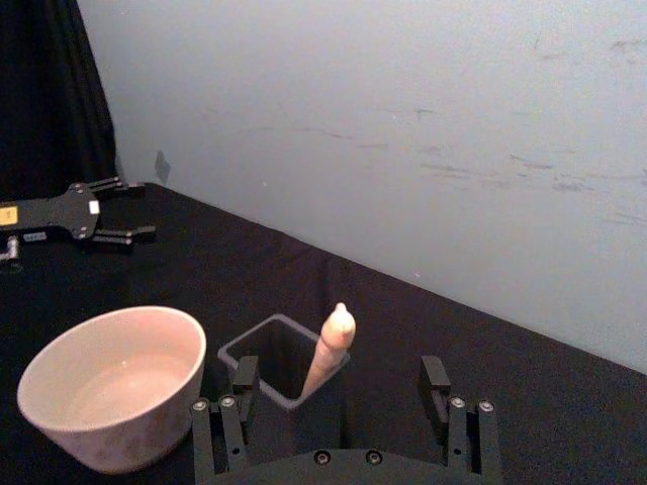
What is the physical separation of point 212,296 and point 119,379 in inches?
6.46

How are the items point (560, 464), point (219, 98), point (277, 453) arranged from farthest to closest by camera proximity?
1. point (219, 98)
2. point (560, 464)
3. point (277, 453)

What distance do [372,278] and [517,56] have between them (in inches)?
11.81

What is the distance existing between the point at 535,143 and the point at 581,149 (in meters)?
0.04

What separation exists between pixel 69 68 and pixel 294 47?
639mm

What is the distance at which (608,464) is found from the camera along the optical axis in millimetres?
296

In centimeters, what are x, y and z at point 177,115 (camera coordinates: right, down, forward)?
(-27.7, -24.5, 76.1)

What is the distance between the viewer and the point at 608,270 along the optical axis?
1.232 feet

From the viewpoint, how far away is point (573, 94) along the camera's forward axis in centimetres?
34.6

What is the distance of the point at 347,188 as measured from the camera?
1.812 feet

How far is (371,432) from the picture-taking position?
1.054ft

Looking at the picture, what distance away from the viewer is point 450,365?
1.279 ft

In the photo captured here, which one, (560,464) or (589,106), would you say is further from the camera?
(589,106)

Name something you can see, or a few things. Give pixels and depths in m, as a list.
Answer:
- spoon (331, 352): 0.214 m
- cup (61, 429): 0.245 m

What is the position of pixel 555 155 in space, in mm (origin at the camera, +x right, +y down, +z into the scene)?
(220, -83, 371)

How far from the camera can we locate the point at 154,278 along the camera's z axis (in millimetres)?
540

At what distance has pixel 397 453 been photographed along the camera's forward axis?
306 millimetres

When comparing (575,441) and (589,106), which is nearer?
(575,441)
